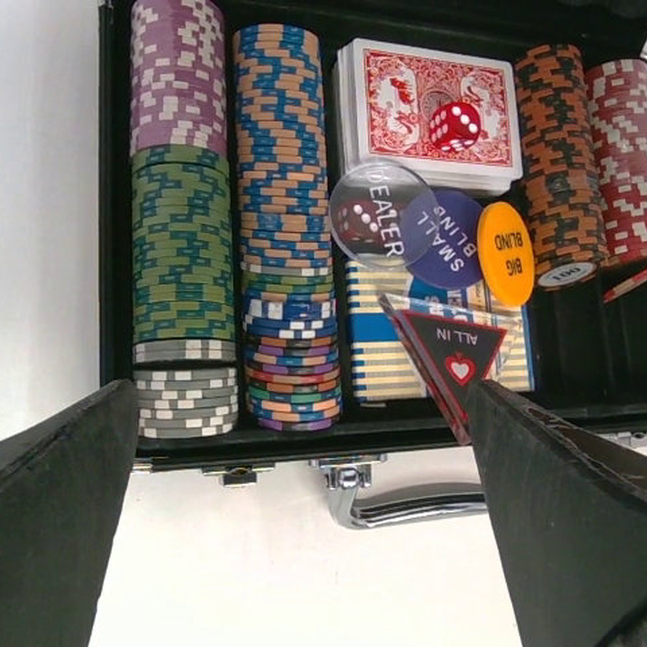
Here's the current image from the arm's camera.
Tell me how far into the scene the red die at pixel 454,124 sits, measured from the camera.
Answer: 10.3 inches
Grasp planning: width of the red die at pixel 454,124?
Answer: 0.9 inches
